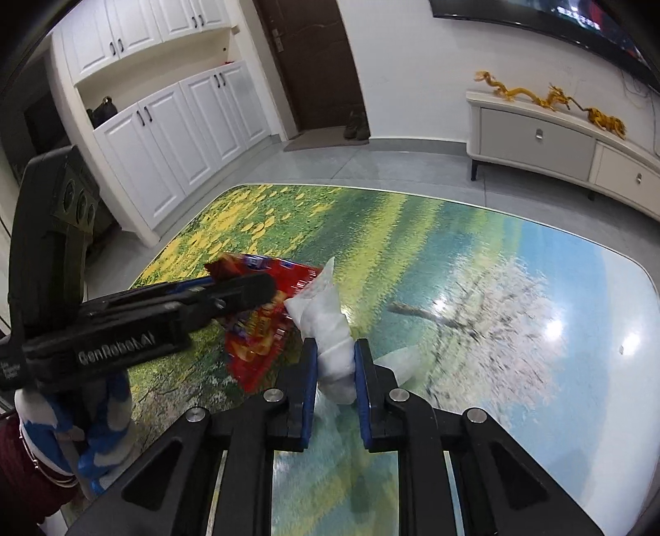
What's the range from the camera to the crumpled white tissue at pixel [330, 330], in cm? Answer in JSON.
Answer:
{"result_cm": 11.7}
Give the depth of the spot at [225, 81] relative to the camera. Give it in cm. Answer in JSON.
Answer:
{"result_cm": 144.6}
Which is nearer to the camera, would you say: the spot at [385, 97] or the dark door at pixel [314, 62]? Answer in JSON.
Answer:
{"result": "spot at [385, 97]"}
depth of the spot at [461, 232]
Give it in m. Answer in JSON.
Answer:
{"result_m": 0.187}
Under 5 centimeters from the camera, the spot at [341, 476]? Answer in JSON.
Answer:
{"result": false}
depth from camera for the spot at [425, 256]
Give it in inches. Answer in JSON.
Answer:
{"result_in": 7.1}
